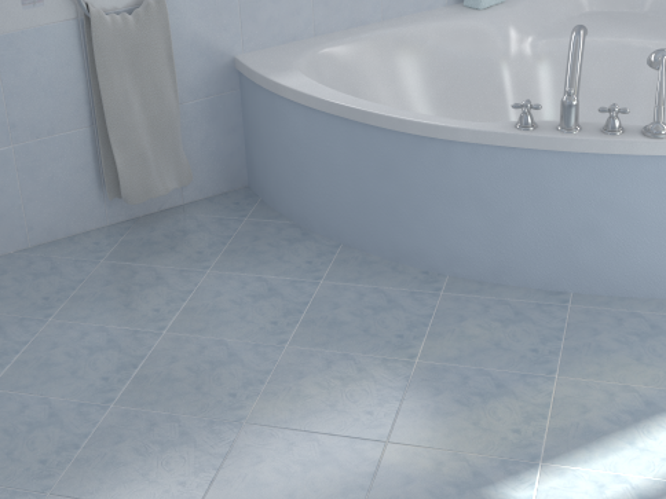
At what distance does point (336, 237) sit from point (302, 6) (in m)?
0.76

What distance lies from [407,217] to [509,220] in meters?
0.29

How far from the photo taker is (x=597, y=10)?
4206mm

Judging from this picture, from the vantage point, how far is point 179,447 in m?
2.74

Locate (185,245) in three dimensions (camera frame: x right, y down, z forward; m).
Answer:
(-0.44, -0.01, 3.60)

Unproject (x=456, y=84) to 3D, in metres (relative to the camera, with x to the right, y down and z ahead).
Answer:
(0.40, -0.53, 3.95)

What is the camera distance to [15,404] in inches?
114

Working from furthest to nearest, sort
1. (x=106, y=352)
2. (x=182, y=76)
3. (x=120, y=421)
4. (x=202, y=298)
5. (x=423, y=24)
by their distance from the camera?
(x=423, y=24) > (x=182, y=76) > (x=202, y=298) > (x=106, y=352) > (x=120, y=421)

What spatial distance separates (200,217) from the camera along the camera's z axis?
12.3 ft

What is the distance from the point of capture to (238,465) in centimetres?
267

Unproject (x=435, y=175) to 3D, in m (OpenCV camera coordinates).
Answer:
(0.27, -0.20, 3.25)

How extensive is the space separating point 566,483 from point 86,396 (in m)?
1.14

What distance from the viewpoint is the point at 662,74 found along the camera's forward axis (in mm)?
3082

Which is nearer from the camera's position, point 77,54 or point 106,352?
point 106,352

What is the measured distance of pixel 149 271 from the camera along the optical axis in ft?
11.4

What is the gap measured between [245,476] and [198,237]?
3.79 feet

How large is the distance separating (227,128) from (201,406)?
3.97 feet

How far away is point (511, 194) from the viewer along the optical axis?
3.18 m

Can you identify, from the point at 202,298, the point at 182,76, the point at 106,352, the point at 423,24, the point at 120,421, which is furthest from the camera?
the point at 423,24

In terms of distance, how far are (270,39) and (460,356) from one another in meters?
1.29

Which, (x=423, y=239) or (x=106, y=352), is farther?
(x=423, y=239)

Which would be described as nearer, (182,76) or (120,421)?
(120,421)

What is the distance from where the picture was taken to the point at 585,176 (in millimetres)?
3095
